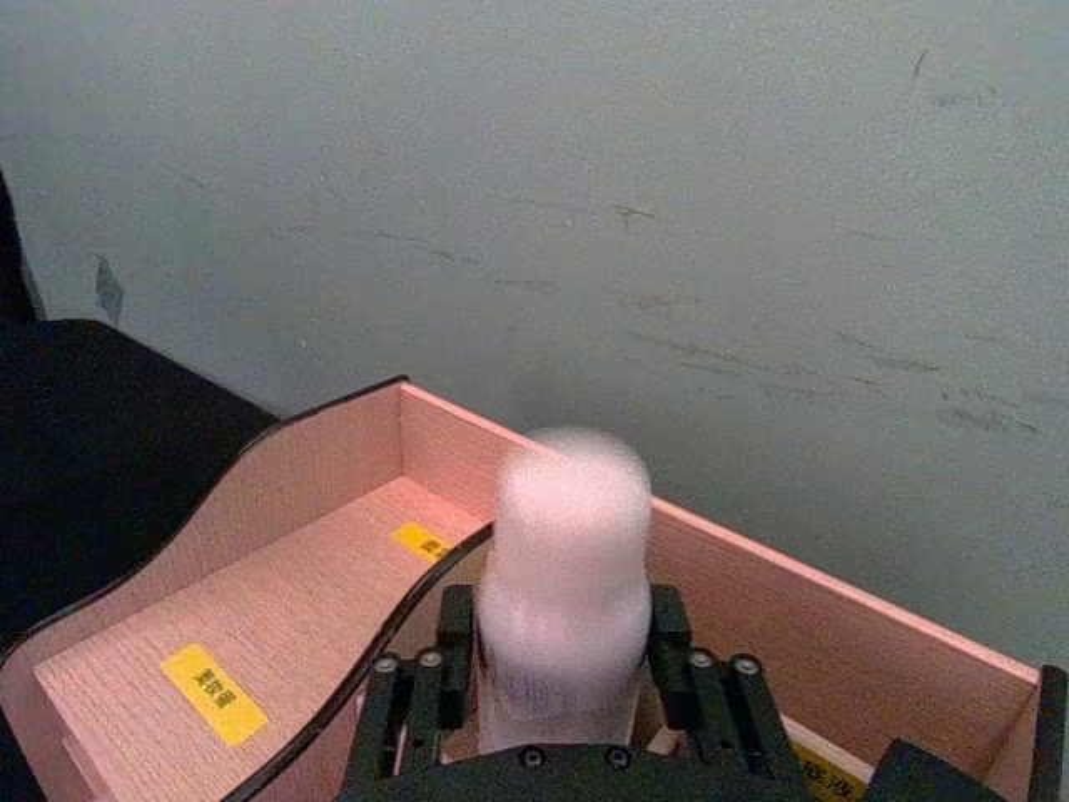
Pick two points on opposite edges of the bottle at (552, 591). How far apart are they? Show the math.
Actual size ~ 3.8 cm
Endpoints: (478, 590), (650, 593)
Apparent size = sqrt((650 - 478)**2 + (593 - 590)**2) = 172 px
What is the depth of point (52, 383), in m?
0.60
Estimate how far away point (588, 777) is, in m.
0.10
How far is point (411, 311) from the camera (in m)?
0.43
